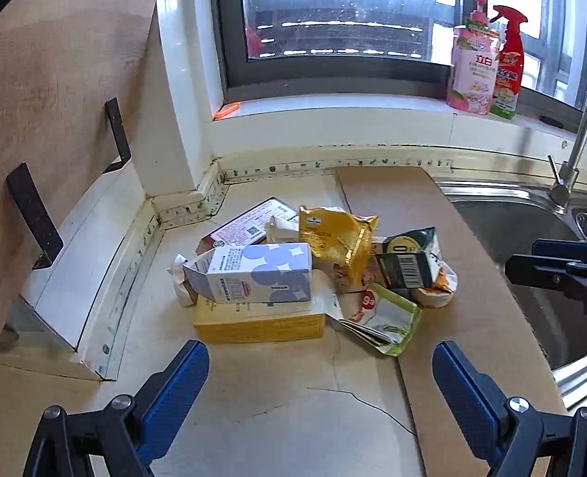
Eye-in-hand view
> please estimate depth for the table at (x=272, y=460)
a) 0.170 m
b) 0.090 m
a
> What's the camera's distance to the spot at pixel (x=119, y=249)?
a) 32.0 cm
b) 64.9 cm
a
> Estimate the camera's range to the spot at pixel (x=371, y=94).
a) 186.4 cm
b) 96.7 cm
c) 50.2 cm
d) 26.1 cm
c
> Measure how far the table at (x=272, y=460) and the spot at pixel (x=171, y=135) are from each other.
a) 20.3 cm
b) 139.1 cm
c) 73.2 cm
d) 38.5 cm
d
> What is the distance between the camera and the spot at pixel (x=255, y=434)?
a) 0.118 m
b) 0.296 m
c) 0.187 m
c
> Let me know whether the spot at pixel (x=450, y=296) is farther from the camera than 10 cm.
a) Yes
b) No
a
